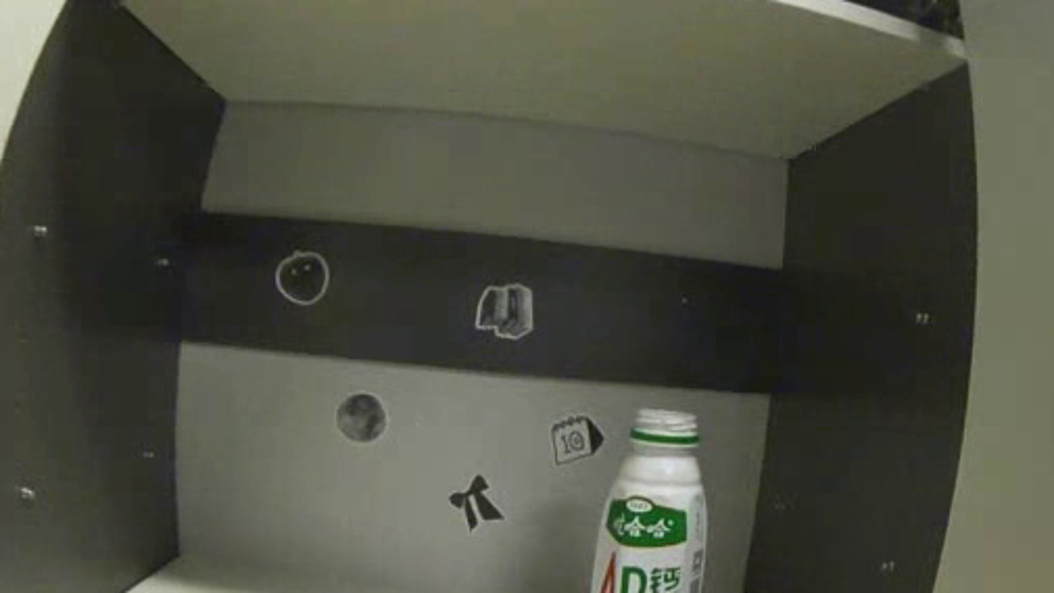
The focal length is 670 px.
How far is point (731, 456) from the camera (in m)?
0.551
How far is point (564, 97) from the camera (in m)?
0.461
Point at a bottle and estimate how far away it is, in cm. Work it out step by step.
Position in the image: (648, 568)
Endpoints: (595, 552), (705, 566)
Size in the image = sqrt((705 - 595)**2 + (566 - 552)**2) = 111 px
Actual size ~ 6.2 cm
Distance from the camera = focal length * actual size / size in the image = 670 * 6.2 / 111 = 37.4 cm
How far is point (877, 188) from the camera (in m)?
0.411
